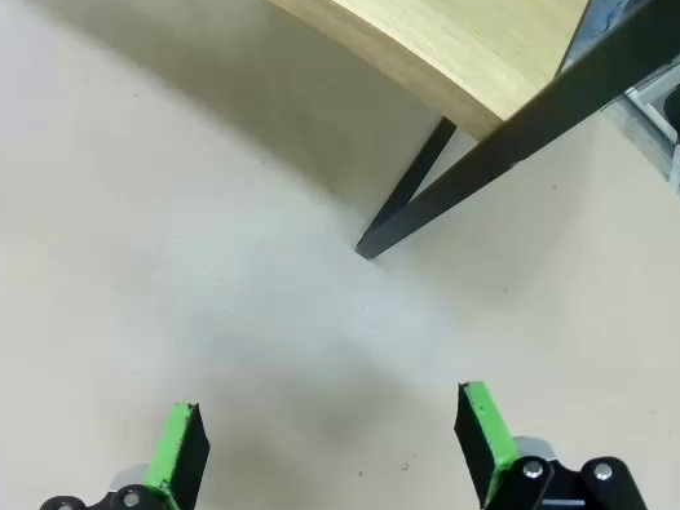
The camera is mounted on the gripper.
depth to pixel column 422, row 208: 17.6cm.
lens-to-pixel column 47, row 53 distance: 25.0cm.
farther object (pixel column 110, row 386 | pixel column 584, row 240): Pixel column 584, row 240.
